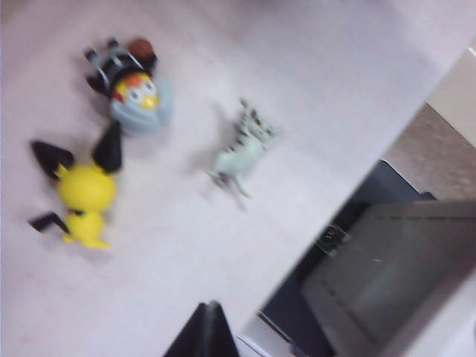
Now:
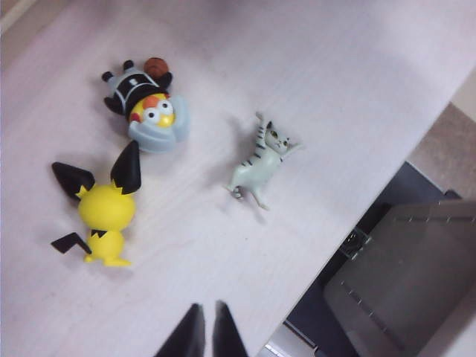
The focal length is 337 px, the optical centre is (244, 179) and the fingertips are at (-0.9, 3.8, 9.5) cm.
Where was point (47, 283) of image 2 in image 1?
[23, 262]
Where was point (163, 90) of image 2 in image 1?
[147, 71]
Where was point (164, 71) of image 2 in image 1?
[149, 53]
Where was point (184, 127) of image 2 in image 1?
[168, 110]
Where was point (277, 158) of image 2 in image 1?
[260, 146]
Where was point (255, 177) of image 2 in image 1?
[237, 164]
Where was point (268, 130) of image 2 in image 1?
[251, 118]
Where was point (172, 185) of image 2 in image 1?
[155, 169]
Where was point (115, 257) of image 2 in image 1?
[94, 239]
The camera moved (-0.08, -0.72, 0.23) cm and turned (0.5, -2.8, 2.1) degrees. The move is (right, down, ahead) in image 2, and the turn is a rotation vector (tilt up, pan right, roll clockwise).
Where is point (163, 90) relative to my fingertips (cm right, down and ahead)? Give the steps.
Match in image 1: (147, 71)
Lens distortion: small
Without the rotation = (147, 71) rotated by (-0.5, 2.8, -2.1) degrees = (161, 79)
Shift in y = 79 - 90 = -11 px
Pixels from centre = 79 - 179 = -100 px
Depth = (focal length * move down - pixels from centre * move ahead) / shift = (337 * (-0.72) - (-100) * 0.23) / (-11) = (-242.64 - (-23)) / (-11) = -219.64 / (-11) = 20.0 cm
Right of the camera = (x - centre x) * depth / focal length = (163 - 244) * 20.0 / 337 = -4.8 cm
Down from the camera = (y - centre y) * depth / focal length = (90 - 179) * 20.0 / 337 = -5.3 cm
From the fingertips = (right, down, depth) - fingertips = (-4.8, -5.3, 20.0) - (-0.9, 3.8, 9.5) = (-3.9, -9.1, 10.5) cm
Between the fingers? no
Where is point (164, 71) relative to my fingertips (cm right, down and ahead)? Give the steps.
Match in image 1: (149, 53)
Lens distortion: small
Without the rotation = (149, 53) rotated by (-0.5, 2.8, -2.1) degrees = (162, 61)
Shift in y = 61 - 71 = -10 px
Pixels from centre = 61 - 179 = -118 px
Depth = (focal length * move down - pixels from centre * move ahead) / shift = (337 * (-0.72) - (-118) * 0.23) / (-10) = (-242.64 - (-27.14)) / (-10) = -215.5 / (-10) = 21.6 cm
Right of the camera = (x - centre x) * depth / focal length = (164 - 244) * 21.6 / 337 = -5.1 cm
Down from the camera = (y - centre y) * depth / focal length = (71 - 179) * 21.6 / 337 = -6.9 cm
From the fingertips = (right, down, depth) - fingertips = (-5.1, -6.9, 21.6) - (-0.9, 3.8, 9.5) = (-4.2, -10.7, 12.1) cm
Between the fingers? no
